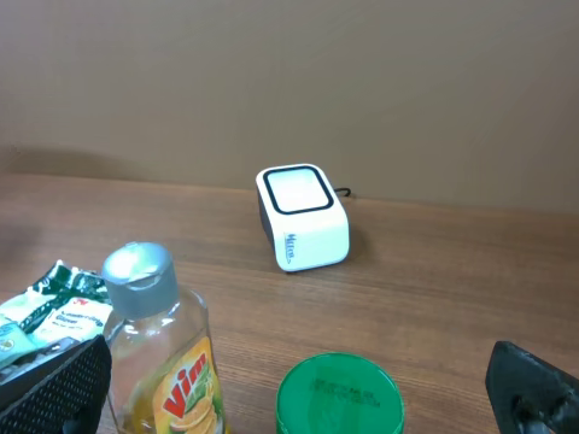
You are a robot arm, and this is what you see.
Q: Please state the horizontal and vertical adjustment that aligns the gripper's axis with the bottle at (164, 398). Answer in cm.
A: 6.7 cm left; 9.1 cm down
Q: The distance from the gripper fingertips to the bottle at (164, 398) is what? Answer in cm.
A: 13.0 cm
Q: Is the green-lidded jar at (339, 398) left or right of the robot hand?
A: Right
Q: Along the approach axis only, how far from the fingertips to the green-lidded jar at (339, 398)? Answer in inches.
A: 2.9 in
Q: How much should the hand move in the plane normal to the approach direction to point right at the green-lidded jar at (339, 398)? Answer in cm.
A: 2.1 cm right; 9.9 cm down
